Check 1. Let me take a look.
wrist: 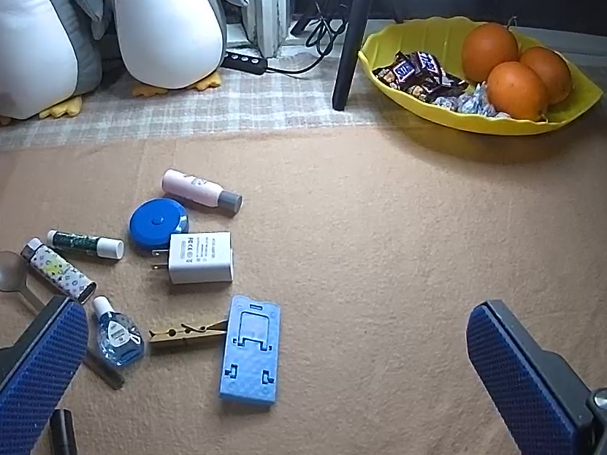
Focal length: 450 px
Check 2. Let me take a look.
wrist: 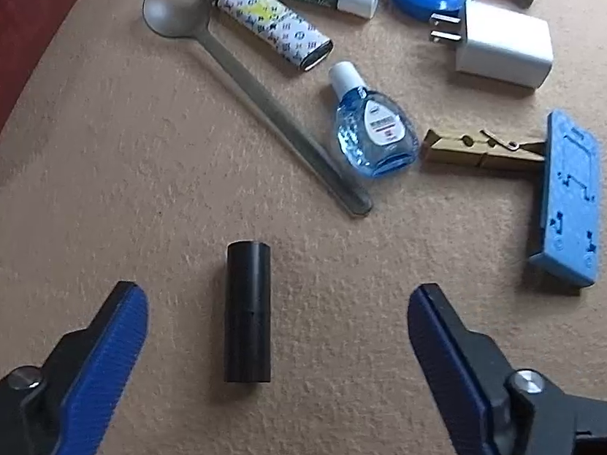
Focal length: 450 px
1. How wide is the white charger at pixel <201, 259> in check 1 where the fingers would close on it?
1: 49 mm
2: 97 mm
1
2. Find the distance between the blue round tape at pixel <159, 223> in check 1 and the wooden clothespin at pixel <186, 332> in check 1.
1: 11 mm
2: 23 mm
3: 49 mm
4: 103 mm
4
